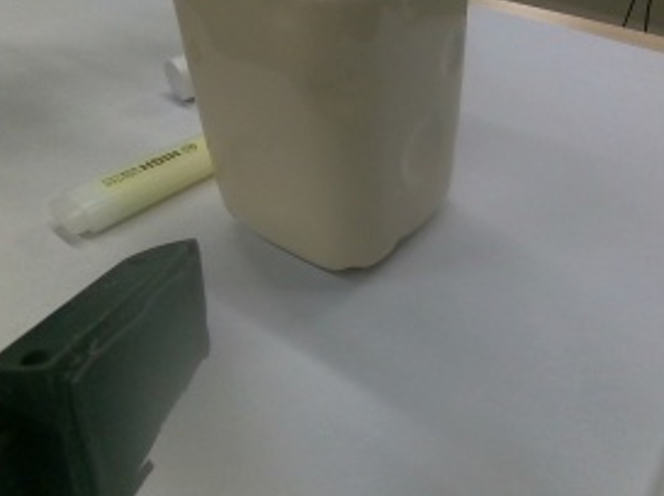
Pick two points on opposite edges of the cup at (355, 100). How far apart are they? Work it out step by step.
Real span ~ 9.3 cm
Opposite edges: (198, 100), (458, 100)
Span in pixels = 458 - 198 = 260 px
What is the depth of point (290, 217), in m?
0.193
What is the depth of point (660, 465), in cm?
15.0
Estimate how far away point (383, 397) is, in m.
0.166
